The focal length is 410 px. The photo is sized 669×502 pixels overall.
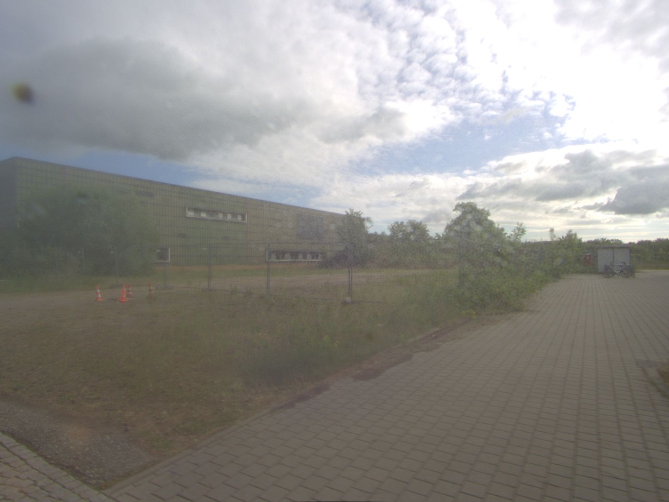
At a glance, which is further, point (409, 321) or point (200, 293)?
point (200, 293)

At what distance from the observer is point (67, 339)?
7.77 metres

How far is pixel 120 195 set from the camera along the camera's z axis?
31259 mm

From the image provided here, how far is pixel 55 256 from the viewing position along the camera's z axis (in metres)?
27.6

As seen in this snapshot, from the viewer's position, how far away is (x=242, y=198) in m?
61.1

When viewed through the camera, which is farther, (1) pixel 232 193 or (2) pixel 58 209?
(1) pixel 232 193

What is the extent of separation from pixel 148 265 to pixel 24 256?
7201 mm

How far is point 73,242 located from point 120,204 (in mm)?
4898

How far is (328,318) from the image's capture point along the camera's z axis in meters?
8.92

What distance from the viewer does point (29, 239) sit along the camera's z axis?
2923cm

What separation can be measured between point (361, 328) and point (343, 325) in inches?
33.9

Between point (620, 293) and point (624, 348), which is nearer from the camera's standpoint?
point (624, 348)

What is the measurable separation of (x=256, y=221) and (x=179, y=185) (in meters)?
14.3

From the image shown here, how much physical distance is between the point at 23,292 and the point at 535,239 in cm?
6993

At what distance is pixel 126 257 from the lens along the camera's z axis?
28079 millimetres

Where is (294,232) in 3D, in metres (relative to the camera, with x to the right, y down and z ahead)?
(-6.92, -3.09, 71.73)

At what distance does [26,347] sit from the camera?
23.3ft

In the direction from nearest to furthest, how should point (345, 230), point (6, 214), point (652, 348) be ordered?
point (652, 348)
point (6, 214)
point (345, 230)

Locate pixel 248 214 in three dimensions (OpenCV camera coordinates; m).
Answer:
(-13.01, -5.28, 61.96)

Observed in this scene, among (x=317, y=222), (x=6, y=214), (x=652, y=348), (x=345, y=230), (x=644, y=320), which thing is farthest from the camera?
(x=317, y=222)

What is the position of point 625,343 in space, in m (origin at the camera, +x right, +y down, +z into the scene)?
(4.99, 1.52, 7.01)

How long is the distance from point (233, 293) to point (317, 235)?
62.1 m

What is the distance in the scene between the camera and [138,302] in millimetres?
13221
